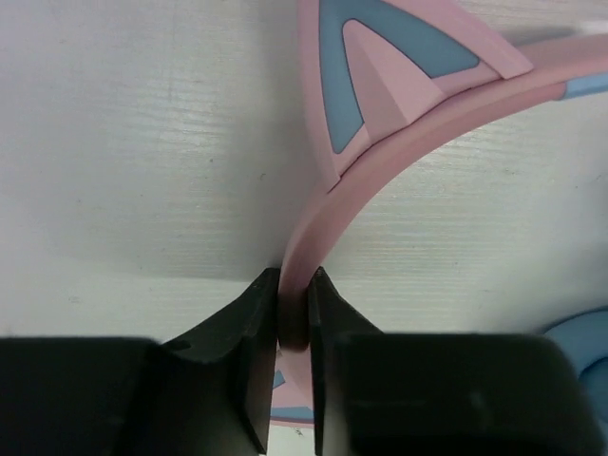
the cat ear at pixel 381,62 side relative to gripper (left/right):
Right.
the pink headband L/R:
Right.
